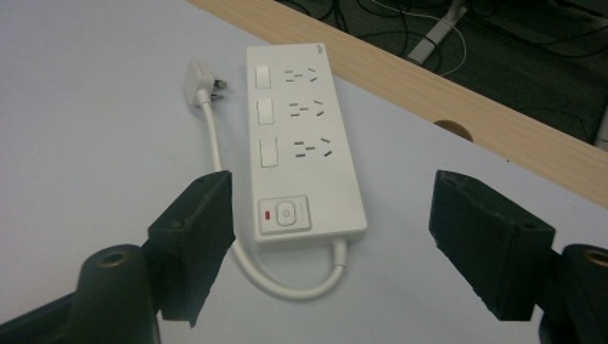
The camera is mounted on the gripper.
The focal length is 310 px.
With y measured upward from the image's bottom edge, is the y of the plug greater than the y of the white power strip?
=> yes
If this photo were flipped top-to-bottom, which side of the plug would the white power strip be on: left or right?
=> right
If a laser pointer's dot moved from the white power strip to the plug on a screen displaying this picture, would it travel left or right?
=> left
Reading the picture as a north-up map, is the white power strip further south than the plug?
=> yes
